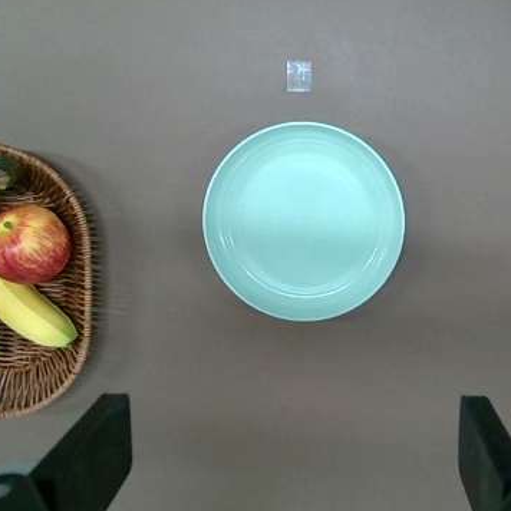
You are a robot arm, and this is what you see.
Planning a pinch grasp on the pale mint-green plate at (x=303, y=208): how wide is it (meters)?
0.197 m
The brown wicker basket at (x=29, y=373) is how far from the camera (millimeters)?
579 mm
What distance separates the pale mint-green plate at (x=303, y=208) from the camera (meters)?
0.562 m
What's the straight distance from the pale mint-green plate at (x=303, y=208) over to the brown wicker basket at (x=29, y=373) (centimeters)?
33.7 cm
